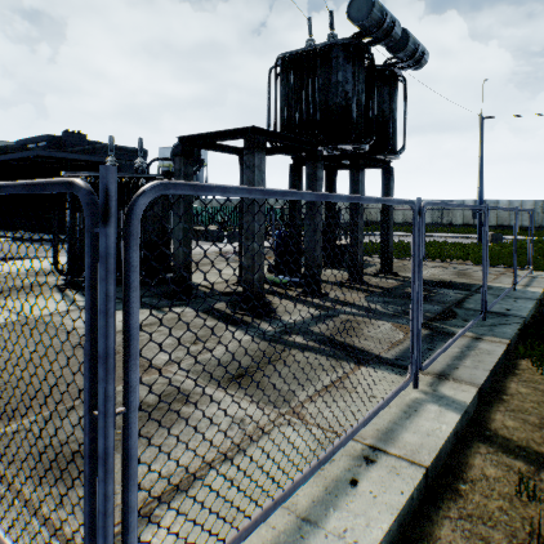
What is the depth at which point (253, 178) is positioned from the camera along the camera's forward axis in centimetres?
782

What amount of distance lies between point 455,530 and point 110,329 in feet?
9.27

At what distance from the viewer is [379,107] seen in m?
12.3

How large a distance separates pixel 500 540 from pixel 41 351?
5.86 metres

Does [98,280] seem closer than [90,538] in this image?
Yes

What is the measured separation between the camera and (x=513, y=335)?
6.92 metres

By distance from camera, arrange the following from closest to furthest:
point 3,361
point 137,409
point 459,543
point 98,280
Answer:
point 98,280
point 137,409
point 459,543
point 3,361

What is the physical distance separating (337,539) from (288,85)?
34.5ft

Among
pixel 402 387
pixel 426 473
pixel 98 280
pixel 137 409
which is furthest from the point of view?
pixel 402 387

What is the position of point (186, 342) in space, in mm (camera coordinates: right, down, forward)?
(-1296, 1015, 6622)

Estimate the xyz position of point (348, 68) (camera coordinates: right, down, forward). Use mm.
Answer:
(2055, -5478, 10323)

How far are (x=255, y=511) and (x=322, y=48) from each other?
10.5m

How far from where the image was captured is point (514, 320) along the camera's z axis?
7.82m

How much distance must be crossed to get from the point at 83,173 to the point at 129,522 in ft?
33.6

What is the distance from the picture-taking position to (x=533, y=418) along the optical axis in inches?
180

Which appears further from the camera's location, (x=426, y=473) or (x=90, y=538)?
(x=426, y=473)

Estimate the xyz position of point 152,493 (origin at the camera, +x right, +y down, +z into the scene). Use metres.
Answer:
(-0.85, 1.55, 3.28)

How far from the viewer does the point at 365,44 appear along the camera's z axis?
33.8 ft

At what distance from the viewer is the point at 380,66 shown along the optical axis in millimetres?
11930

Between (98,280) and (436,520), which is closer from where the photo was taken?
(98,280)

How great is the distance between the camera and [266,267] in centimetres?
1473

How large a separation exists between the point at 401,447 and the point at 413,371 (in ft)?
3.84

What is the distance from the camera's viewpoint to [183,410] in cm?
448
